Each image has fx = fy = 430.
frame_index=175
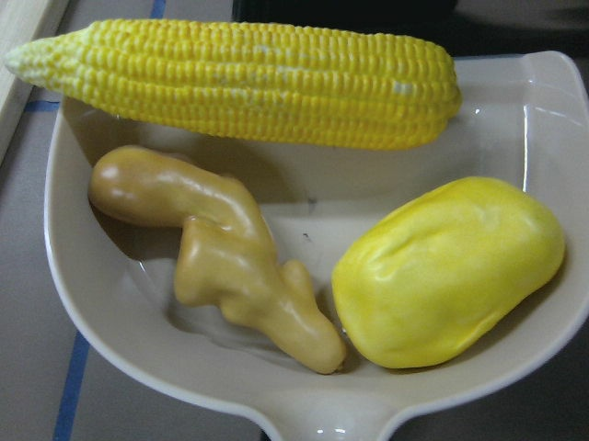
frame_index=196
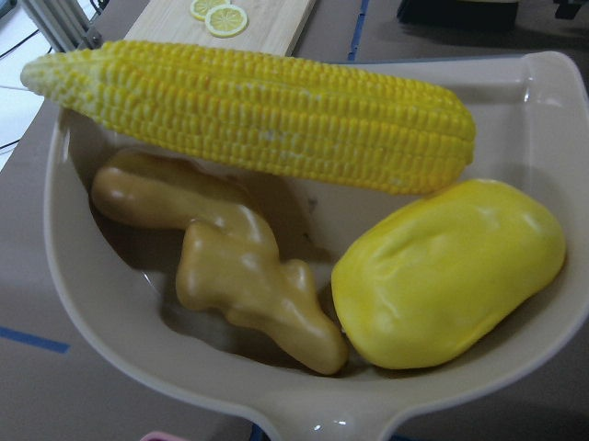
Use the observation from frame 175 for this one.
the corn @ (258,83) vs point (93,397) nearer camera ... corn @ (258,83)
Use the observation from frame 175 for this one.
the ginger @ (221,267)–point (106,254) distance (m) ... 0.058
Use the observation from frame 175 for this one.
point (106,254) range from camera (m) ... 0.191
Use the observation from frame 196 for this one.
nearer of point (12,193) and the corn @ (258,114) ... corn @ (258,114)
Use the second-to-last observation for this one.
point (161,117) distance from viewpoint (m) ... 0.182
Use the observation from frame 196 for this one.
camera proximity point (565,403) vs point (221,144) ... point (221,144)
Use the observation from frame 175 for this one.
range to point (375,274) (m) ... 0.159
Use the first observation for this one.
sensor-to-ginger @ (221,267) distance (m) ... 0.172
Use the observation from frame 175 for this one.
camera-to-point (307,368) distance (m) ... 0.181
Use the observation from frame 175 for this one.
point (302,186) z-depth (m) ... 0.226
